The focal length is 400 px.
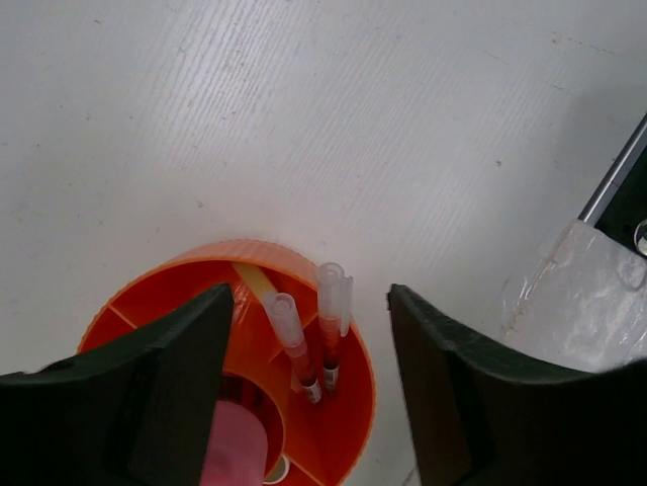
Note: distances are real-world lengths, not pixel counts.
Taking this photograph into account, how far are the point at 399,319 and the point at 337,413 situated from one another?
0.397 ft

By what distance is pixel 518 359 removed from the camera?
77 mm

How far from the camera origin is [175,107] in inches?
10.15

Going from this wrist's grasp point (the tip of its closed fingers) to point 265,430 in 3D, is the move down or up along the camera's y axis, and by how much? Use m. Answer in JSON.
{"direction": "down", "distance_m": 0.060}

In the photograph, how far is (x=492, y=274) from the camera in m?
0.289

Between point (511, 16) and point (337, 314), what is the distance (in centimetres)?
23.4

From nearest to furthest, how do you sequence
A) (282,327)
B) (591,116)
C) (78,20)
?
(282,327) → (78,20) → (591,116)

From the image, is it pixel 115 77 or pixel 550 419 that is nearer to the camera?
pixel 550 419

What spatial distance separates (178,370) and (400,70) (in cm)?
23.9

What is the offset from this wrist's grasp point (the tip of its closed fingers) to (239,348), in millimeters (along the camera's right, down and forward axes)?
(-34, 29, 30)

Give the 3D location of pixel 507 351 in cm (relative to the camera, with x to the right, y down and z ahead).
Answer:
(3.9, 2.2, 8.3)

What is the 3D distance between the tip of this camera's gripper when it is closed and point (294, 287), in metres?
0.078

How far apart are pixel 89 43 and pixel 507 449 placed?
12.03 inches

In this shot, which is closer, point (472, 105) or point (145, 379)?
point (145, 379)

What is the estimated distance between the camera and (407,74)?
10.36 inches

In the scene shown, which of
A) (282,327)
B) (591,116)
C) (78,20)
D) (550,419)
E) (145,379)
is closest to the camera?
(550,419)

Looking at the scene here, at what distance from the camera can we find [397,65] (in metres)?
0.262

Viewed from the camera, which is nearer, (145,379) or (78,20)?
(145,379)

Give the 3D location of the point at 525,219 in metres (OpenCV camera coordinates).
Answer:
(0.143, -0.021, 0.284)

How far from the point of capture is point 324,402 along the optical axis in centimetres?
23.8

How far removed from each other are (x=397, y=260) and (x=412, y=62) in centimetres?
13.4

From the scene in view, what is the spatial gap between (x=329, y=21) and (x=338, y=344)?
0.203m

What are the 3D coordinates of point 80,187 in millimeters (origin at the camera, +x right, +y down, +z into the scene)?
(-165, -41, 262)

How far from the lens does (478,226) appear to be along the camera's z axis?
0.927 ft

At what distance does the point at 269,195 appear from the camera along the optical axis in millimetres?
271

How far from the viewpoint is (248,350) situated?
0.182m

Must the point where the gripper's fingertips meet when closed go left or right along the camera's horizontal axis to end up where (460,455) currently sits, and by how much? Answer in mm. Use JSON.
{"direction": "right", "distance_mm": 32}
